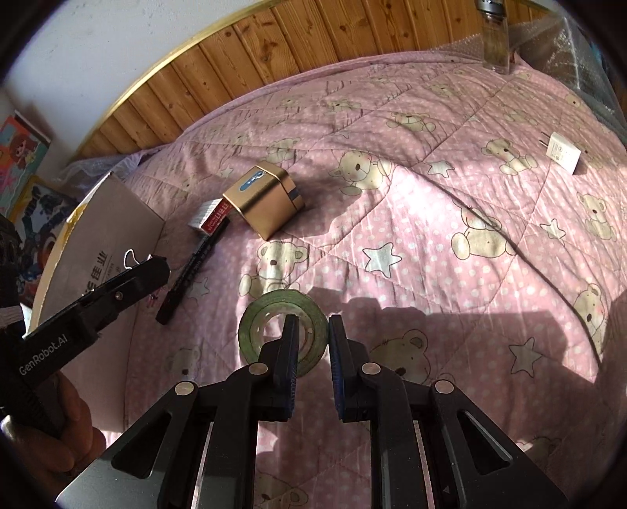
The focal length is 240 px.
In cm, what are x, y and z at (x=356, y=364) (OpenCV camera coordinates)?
(1.7, 3.9, 8.3)

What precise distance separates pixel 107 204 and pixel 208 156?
217 mm

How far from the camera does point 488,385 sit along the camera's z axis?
0.336 feet

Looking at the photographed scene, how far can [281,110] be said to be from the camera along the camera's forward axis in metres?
0.38

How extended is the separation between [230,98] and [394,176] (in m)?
0.52

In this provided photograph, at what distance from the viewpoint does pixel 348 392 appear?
2.79 inches

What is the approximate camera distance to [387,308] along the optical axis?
0.502 feet

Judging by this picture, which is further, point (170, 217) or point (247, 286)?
point (170, 217)

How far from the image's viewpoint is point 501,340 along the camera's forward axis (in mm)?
113

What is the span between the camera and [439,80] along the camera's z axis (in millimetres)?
292

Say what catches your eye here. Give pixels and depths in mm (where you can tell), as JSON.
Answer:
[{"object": "quilt", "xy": [431, 235], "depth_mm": 167}, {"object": "white charger", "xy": [562, 151]}]

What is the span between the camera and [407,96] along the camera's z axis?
281 millimetres

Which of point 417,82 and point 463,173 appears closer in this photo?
point 463,173

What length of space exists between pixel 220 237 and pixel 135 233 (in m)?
0.14

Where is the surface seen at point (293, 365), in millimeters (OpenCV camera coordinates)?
(-7, 41, 87)

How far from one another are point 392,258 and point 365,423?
115mm

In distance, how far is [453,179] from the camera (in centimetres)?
18.4

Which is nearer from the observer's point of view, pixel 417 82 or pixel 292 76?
pixel 417 82
